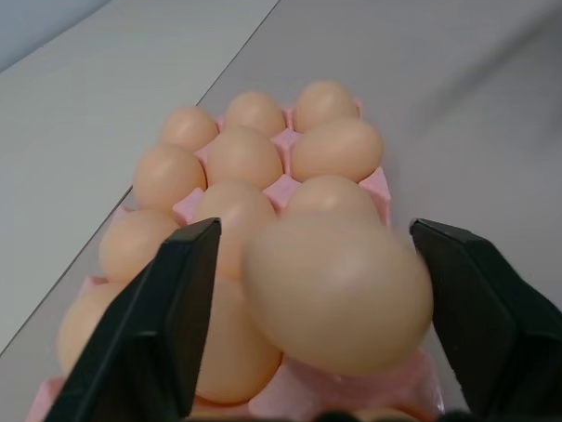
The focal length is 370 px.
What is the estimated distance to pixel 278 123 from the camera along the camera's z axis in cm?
21.8

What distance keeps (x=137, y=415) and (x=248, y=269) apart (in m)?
0.041

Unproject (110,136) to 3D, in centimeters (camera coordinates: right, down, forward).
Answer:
(-15.3, -6.7, 32.7)

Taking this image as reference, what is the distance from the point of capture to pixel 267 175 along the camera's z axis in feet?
0.595

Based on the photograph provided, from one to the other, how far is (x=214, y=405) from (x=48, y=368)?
11.2cm

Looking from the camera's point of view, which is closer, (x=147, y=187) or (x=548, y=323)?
(x=548, y=323)

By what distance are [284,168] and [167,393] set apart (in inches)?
5.39

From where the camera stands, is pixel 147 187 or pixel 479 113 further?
pixel 479 113

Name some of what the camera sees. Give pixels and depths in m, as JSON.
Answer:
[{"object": "egg", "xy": [337, 291], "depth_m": 0.075}]

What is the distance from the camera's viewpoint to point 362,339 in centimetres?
7.6

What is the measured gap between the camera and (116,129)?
33.3 centimetres

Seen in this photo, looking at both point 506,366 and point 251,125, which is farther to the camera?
point 251,125

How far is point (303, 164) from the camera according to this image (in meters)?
0.176

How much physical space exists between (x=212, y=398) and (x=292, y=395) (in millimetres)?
24

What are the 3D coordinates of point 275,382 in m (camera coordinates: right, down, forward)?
(-0.002, 0.052, 0.109)

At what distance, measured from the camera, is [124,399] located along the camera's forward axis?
61 millimetres

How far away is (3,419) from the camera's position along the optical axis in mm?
159

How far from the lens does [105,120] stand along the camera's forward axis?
13.85 inches
